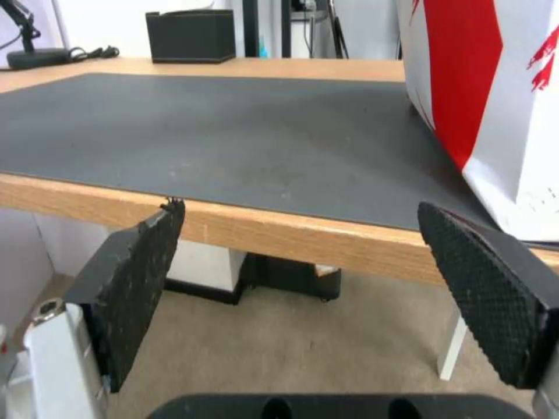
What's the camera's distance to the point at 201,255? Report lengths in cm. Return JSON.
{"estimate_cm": 120.2}
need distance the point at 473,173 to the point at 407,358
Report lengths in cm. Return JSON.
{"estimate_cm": 95.1}
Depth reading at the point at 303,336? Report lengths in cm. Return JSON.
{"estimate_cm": 109.8}
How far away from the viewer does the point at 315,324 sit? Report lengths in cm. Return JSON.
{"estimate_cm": 113.4}
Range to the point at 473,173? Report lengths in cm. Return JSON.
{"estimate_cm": 21.7}
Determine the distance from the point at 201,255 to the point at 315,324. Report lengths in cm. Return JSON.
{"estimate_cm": 51.7}
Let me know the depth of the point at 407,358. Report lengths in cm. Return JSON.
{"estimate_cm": 101.3}
